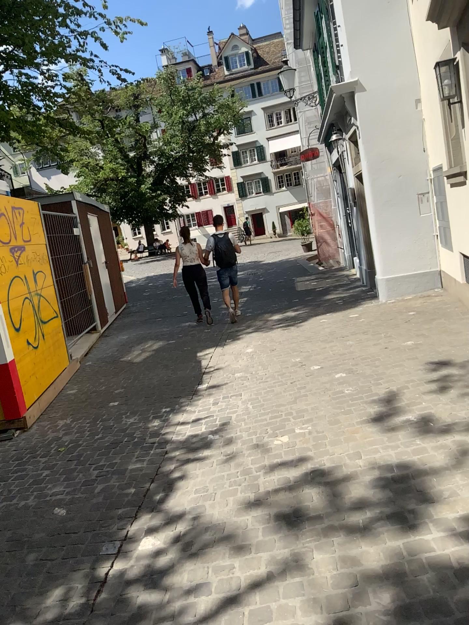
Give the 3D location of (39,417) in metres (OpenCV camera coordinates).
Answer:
(-1.82, 0.99, 4.85)

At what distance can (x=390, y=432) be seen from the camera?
10.2 feet

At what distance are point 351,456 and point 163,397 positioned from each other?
93.5 inches

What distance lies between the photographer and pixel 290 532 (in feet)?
7.81

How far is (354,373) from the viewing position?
431 centimetres

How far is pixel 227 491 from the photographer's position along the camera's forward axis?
9.55ft

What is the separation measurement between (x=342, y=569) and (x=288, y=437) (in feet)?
4.56

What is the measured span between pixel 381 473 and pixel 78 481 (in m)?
1.95

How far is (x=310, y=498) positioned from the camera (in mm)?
2623

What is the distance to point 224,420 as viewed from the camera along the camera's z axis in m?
4.05

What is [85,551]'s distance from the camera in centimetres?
262

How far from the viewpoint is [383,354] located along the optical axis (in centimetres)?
461

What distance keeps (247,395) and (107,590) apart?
2363 mm

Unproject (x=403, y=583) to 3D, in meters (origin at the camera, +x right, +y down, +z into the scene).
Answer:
(0.61, 0.99, 1.90)

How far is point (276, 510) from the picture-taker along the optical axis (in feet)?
8.50

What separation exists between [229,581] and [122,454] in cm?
178

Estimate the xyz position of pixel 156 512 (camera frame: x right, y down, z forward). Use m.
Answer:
(-0.43, 1.11, 2.86)
